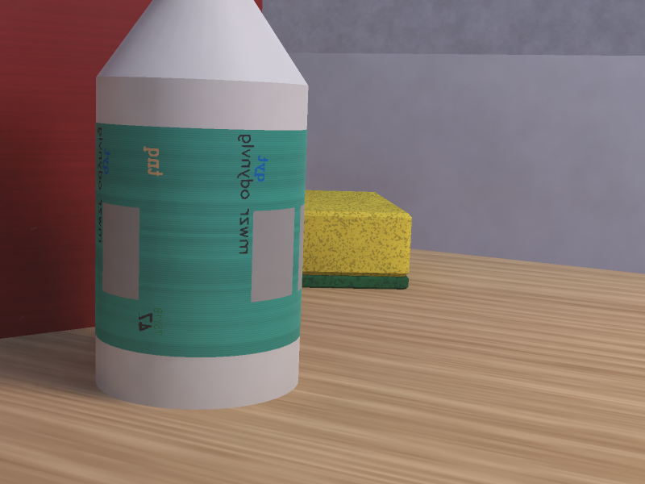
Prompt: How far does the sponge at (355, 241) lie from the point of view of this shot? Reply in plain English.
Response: In camera coordinates, the sponge at (355, 241) has a depth of 17.3 in.

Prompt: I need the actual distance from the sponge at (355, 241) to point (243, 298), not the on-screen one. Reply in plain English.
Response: Between the sponge at (355, 241) and point (243, 298), the distance is 7.3 in.

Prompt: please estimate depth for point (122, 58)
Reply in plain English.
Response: The picture puts point (122, 58) at a depth of 10.2 in.

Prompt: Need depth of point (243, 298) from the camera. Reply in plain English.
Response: The distance from the camera to point (243, 298) is 10.2 in.

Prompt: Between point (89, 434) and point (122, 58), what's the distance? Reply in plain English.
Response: The segment joining point (89, 434) and point (122, 58) has a length of 4.0 in.

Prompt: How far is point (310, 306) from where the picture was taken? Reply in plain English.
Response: Point (310, 306) is at a depth of 15.8 in.

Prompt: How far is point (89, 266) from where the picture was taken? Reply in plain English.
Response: Point (89, 266) sits 13.7 in from the camera.

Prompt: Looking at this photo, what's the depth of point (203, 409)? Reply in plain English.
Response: Point (203, 409) lies at roughly 10.3 in from the camera.

